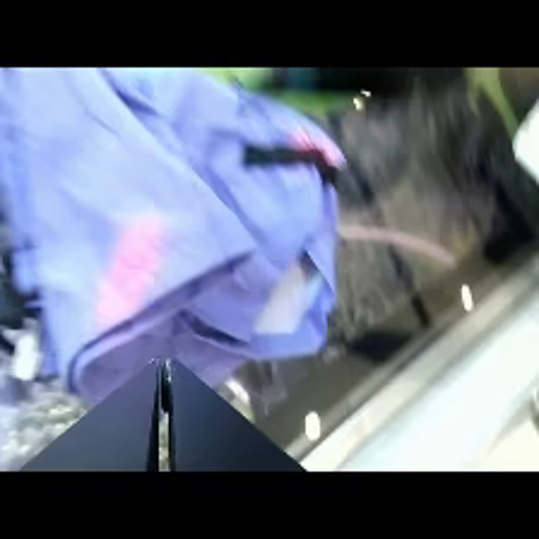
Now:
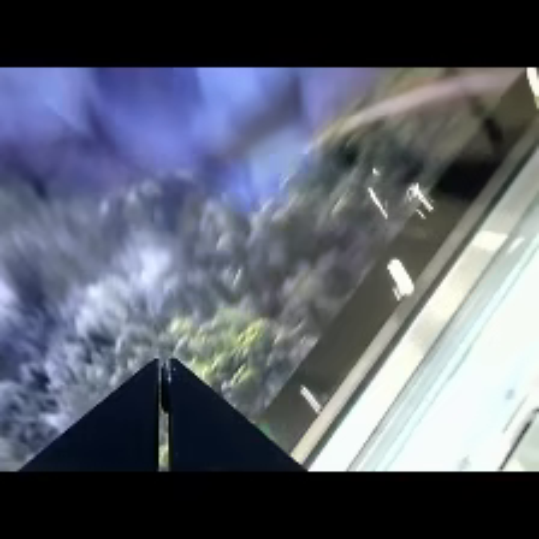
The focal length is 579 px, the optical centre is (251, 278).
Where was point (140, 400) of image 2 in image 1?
on the gripper
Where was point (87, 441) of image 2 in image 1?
on the gripper
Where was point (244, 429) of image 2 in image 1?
on the gripper
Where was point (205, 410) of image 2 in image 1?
on the gripper
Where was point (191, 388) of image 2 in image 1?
on the gripper
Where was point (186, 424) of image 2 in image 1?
on the gripper
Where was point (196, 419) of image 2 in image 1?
on the gripper
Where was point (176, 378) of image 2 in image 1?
on the gripper
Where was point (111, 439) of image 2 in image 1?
on the gripper
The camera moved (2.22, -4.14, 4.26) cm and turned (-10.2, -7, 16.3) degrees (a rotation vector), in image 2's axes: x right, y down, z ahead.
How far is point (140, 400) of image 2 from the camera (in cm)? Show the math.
Same point in image 1: it moves with the camera, so can't triangulate
Depth ≈ 12.9 cm
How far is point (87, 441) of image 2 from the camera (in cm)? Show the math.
Same point in image 1: it moves with the camera, so can't triangulate
Depth ≈ 10.8 cm
